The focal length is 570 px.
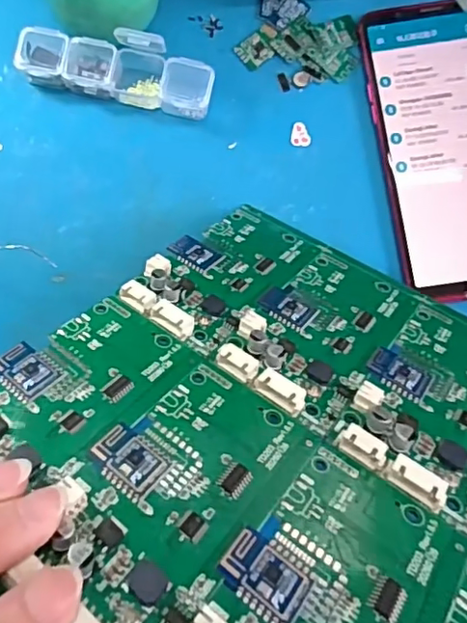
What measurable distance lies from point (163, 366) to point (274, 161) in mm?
142

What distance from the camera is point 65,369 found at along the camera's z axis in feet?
0.630

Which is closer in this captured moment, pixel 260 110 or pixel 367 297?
pixel 367 297

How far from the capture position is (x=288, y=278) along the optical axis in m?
0.252

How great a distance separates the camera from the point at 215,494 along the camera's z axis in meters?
0.172

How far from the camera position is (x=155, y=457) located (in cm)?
17.5

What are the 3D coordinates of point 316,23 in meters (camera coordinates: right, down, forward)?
(0.044, -0.153, 0.292)

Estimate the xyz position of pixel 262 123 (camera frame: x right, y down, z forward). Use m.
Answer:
(0.015, -0.099, 0.292)

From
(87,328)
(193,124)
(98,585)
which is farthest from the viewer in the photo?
(193,124)

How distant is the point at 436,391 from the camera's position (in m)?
0.220

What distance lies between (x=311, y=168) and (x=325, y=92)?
1.63 inches

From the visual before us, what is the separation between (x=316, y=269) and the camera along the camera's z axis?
0.261 meters

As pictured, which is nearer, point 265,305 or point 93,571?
point 93,571

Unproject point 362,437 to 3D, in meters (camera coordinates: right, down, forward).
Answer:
(0.039, 0.038, 0.191)

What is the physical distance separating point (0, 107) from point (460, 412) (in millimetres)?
256

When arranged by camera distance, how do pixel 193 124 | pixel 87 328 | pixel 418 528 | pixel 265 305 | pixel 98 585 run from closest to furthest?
1. pixel 98 585
2. pixel 418 528
3. pixel 87 328
4. pixel 265 305
5. pixel 193 124

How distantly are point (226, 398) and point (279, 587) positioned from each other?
60mm

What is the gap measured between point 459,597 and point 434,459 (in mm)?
41

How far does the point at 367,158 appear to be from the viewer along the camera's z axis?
296 mm

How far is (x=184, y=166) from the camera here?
0.287 meters

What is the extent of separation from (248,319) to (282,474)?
0.198 feet

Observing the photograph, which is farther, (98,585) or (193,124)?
(193,124)

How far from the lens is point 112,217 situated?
0.928 ft
